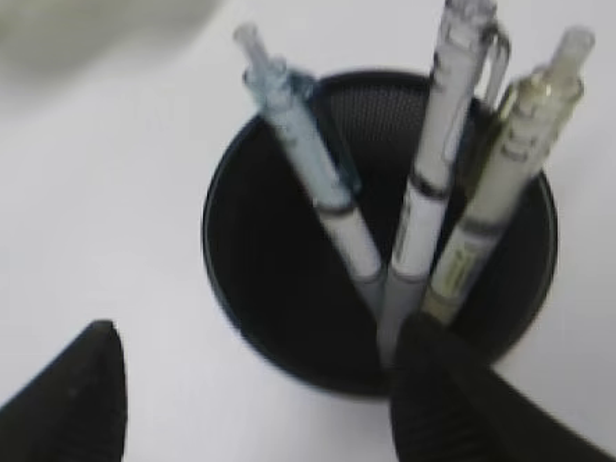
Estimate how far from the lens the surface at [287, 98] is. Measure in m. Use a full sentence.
The estimated depth of the surface at [287, 98] from the camera is 0.152 meters.
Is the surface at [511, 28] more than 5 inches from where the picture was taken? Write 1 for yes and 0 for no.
1
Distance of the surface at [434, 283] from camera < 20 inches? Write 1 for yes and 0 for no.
1
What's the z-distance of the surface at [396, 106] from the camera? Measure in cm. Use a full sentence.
Relative to the camera, the surface at [396, 106] sits at a depth of 17.9 centimeters.
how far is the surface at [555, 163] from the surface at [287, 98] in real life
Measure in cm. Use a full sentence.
Going straight from the surface at [287, 98] to the surface at [555, 163] covers 14.1 centimeters.
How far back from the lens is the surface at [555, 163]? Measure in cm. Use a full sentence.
Relative to the camera, the surface at [555, 163] sits at a depth of 25.6 centimeters.
